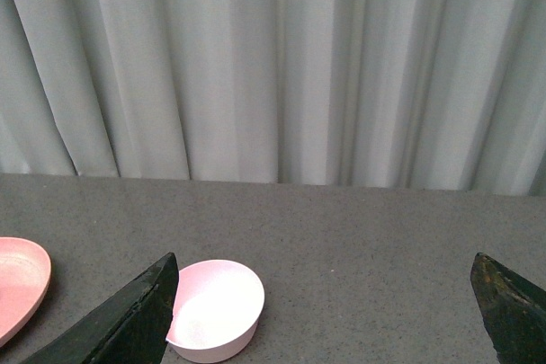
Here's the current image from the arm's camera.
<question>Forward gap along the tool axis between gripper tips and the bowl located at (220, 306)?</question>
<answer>roughly 23.1 centimetres</answer>
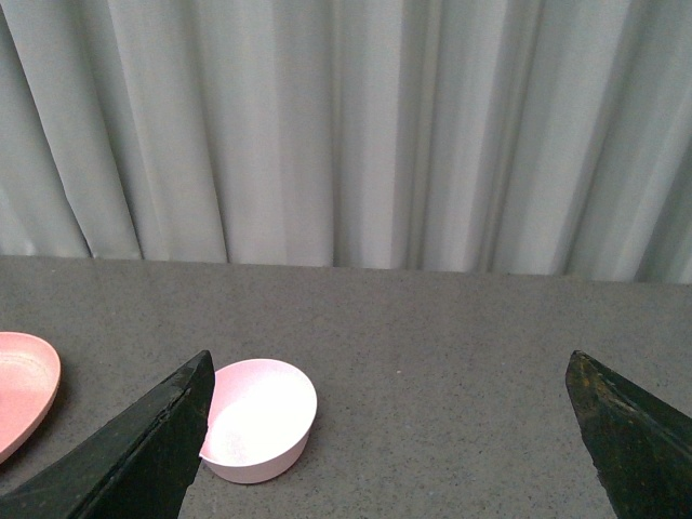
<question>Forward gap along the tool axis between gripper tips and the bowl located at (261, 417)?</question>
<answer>roughly 22.8 centimetres</answer>
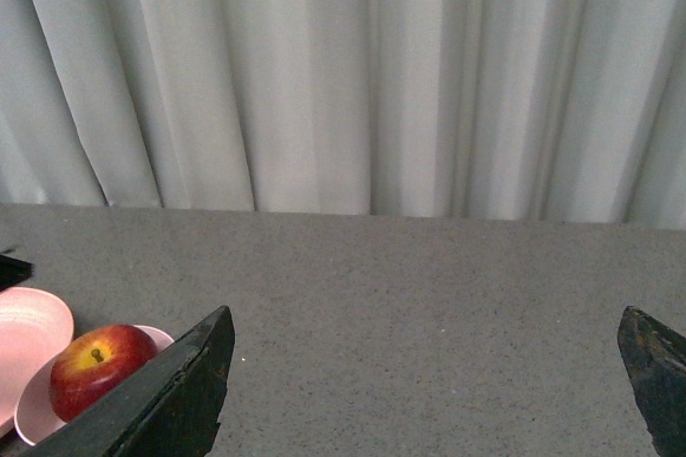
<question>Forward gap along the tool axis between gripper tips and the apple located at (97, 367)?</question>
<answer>roughly 16.7 centimetres</answer>
